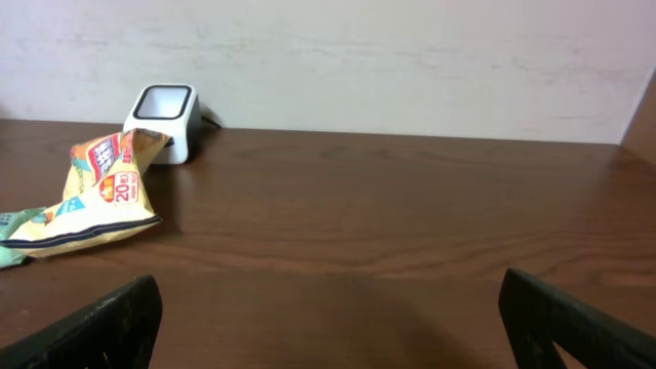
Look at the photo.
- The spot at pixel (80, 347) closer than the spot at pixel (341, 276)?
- yes
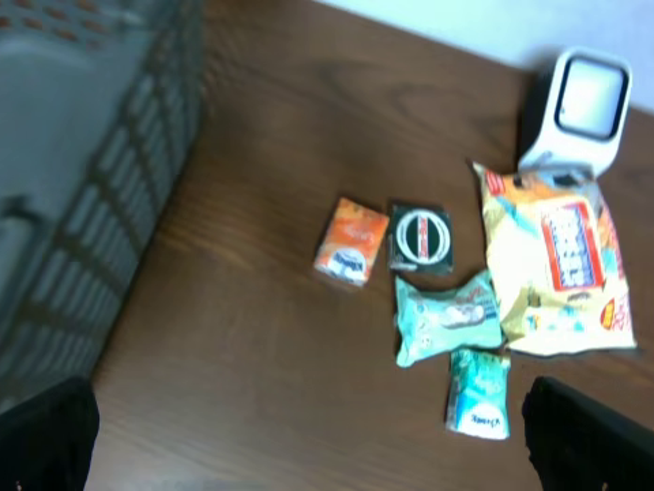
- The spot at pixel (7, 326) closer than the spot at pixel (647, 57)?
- yes
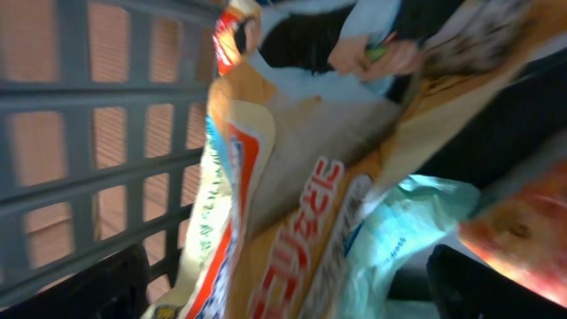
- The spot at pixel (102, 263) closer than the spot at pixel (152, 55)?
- yes
